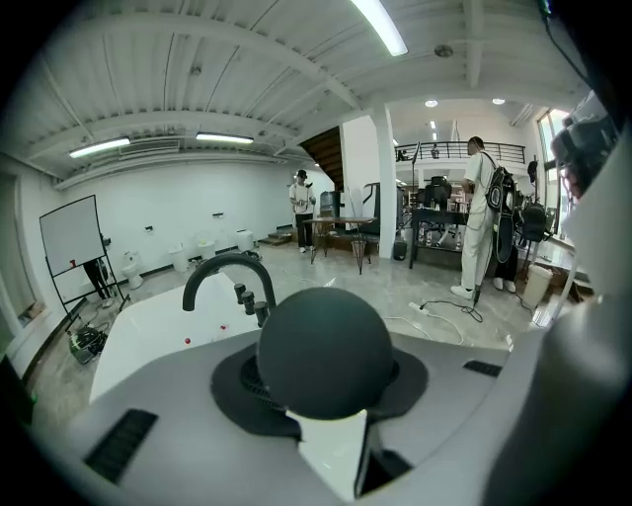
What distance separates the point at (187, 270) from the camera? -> 8.7 ft
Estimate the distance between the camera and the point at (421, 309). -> 3.9 ft
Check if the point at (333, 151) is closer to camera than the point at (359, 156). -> Nope
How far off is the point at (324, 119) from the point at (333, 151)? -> 3.7 ft
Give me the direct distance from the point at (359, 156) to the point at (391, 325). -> 11.0 ft
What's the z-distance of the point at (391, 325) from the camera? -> 3.6 ft
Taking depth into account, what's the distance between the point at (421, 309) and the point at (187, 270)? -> 13.4 ft
